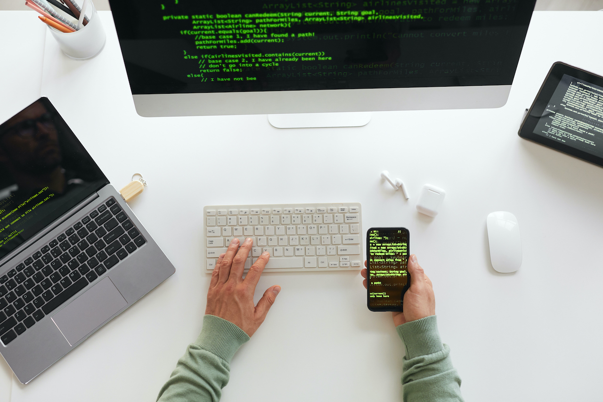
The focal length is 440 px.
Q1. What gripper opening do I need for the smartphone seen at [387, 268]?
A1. Looks like 7.1 cm.

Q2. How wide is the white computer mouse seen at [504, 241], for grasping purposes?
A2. About 5.6 cm.

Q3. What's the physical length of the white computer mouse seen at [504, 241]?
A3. Roughly 10.9 cm.

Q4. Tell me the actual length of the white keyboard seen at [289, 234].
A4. 28.4 cm, roughly.

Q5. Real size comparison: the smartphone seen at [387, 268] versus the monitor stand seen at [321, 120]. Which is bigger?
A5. The monitor stand, I'd say.

